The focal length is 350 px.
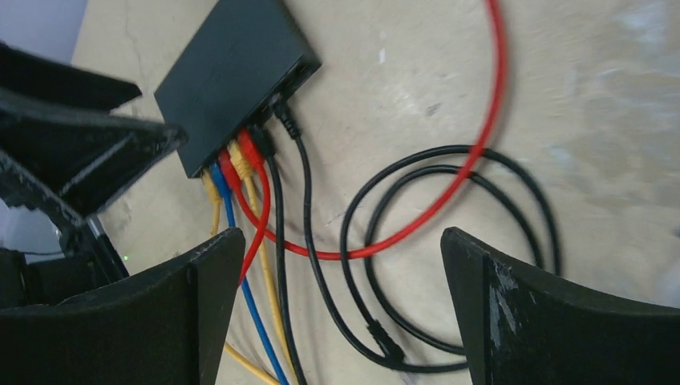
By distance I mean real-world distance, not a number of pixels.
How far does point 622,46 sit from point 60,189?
29.9 centimetres

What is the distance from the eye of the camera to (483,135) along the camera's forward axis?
19.2cm

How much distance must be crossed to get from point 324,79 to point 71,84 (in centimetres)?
18.3

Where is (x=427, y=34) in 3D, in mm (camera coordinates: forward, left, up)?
(219, -51, 103)

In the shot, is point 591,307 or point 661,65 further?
point 661,65

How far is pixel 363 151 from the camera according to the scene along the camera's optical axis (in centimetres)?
24.6

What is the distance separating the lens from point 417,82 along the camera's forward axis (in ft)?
0.734

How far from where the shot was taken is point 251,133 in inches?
11.09

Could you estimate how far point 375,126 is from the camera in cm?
24.0

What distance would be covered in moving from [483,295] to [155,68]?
0.405 meters

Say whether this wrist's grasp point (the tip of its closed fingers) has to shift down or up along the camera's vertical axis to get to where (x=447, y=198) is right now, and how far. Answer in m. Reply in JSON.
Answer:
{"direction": "up", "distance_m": 0.025}

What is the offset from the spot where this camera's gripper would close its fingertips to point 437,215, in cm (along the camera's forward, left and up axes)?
(7.3, -6.0, 1.5)

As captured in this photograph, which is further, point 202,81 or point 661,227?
point 202,81

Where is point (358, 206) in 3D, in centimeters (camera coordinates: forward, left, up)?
(25.0, -0.8, -0.7)

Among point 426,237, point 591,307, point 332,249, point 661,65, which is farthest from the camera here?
point 332,249

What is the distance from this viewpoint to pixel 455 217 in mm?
215

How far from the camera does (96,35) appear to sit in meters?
0.446

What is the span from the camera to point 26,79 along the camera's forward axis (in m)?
0.231

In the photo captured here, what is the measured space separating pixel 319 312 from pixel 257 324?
5.5cm

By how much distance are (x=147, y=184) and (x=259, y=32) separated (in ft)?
0.782

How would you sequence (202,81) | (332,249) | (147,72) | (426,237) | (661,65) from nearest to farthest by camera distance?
(661,65) < (426,237) < (332,249) < (202,81) < (147,72)

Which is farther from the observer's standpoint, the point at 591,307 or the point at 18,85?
the point at 18,85

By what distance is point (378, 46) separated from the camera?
0.236 meters

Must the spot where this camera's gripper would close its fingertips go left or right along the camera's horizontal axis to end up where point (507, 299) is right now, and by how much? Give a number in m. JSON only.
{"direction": "right", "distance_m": 0.044}

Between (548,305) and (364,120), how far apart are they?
19.1 centimetres

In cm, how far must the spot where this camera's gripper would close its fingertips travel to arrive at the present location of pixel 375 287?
10.4

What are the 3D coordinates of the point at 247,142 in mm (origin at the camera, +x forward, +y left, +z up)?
(283, 81, 45)
